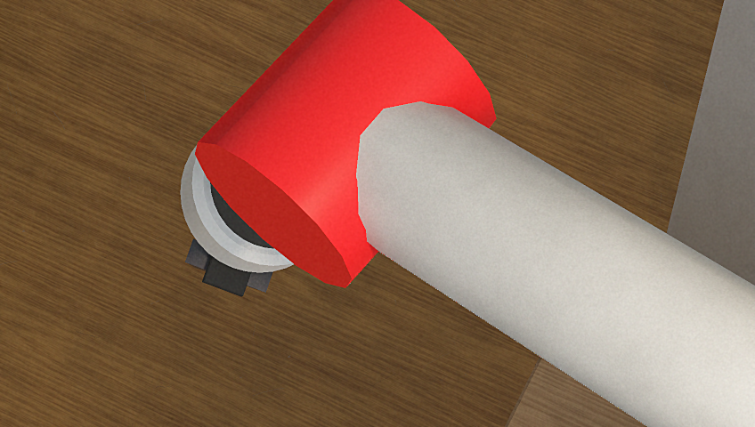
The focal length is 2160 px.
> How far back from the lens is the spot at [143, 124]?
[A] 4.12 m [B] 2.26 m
[B]
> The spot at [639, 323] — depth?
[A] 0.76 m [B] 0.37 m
[A]
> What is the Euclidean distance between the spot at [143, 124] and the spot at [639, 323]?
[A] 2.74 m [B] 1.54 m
[B]
